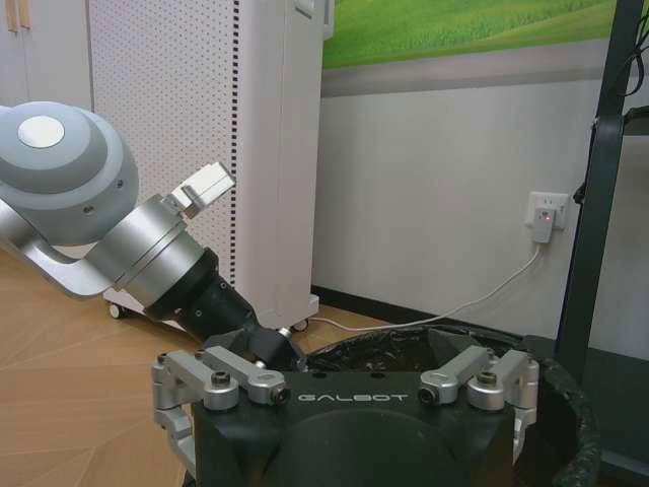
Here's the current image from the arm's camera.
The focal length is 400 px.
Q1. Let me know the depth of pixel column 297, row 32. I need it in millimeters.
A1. Roughly 868 mm from the viewpoint.

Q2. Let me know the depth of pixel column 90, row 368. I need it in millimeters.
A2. Roughly 873 mm from the viewpoint.

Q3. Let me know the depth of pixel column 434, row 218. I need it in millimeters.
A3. Roughly 1107 mm from the viewpoint.

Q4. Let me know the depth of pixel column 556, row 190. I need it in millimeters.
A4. Roughly 931 mm from the viewpoint.

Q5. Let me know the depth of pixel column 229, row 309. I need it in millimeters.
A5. Roughly 299 mm from the viewpoint.

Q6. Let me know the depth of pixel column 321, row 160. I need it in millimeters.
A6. Roughly 1283 mm from the viewpoint.

